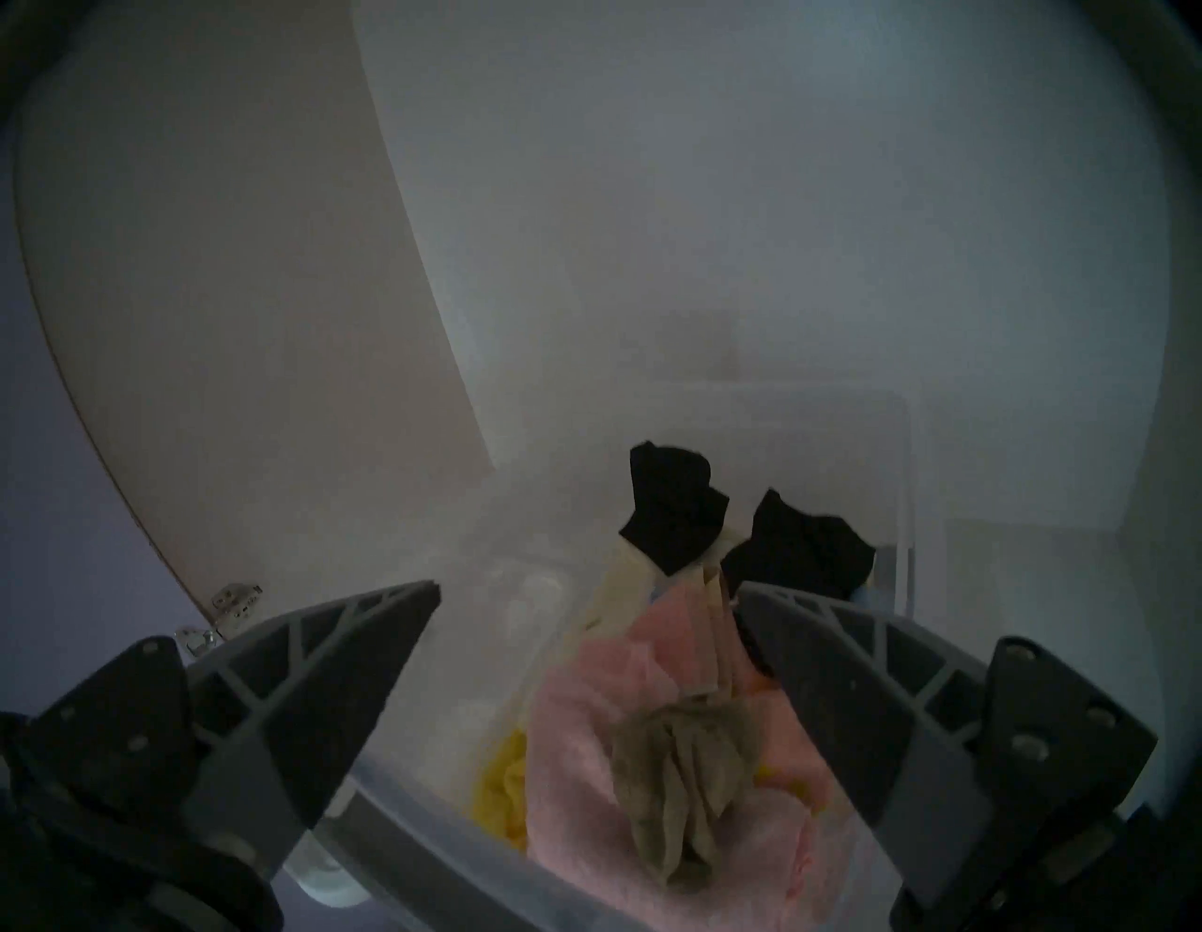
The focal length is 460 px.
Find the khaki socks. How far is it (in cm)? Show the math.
Location: (683, 780)
Edges: (675, 702), (709, 875)
Size in the image = √((709 − 675)² + (875 − 702)²) = 176 px
Real size ≈ 9.5 cm
Distance = focal length × real size / size in the image = 460 × 9.5 / 176 = 24.8 cm
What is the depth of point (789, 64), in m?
0.363
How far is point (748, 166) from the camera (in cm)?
43.5
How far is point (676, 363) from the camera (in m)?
0.590
